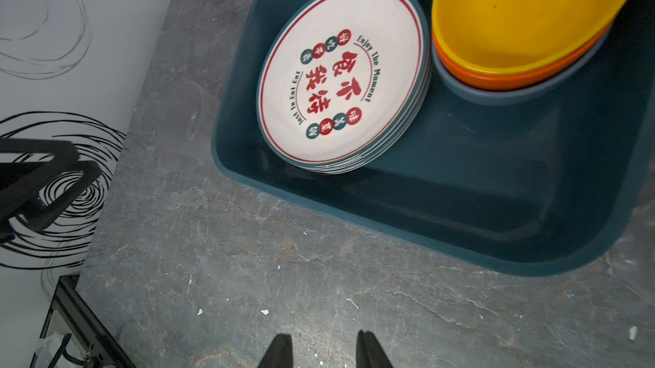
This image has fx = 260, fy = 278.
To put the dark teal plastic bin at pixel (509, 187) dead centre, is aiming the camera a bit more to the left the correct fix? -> no
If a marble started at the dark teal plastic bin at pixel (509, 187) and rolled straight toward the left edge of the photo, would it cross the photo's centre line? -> yes
